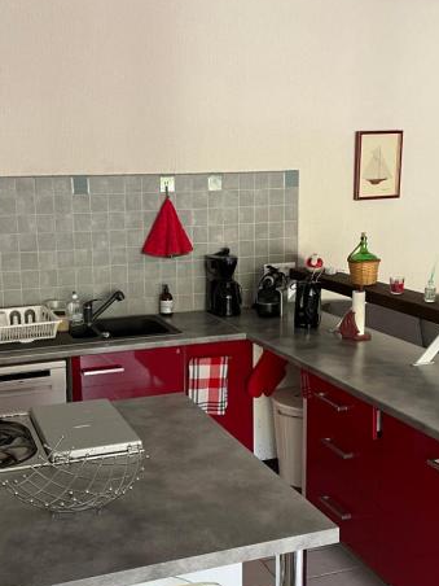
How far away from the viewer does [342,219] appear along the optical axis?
15.1ft

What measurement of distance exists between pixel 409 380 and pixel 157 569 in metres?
1.72

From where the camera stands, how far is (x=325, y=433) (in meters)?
3.45

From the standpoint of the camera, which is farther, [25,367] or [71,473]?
[25,367]

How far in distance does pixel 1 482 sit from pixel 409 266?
332 cm

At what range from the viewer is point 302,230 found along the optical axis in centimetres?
455

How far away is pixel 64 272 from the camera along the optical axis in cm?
407

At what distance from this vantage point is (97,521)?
181 cm

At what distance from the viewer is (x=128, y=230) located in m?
4.17

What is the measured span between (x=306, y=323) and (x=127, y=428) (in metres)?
1.88

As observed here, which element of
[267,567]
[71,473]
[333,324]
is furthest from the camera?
[333,324]

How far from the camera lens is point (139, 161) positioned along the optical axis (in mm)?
4116

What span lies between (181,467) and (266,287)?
2.21 metres

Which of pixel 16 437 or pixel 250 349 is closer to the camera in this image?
pixel 16 437

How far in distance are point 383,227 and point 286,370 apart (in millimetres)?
1138

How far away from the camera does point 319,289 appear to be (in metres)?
3.99

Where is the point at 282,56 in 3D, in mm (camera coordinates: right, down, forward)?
(335, -1257, 4301)

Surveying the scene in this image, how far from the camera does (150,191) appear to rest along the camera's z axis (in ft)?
13.7

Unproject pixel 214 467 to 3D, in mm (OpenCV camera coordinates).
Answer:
(-14, 467, 2126)

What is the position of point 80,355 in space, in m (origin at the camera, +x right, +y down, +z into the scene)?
(-0.63, 0.29, 3.59)

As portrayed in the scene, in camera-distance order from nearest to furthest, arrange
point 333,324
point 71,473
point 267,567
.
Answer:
point 71,473, point 267,567, point 333,324

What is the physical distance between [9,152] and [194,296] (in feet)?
4.09

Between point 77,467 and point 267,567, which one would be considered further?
point 267,567
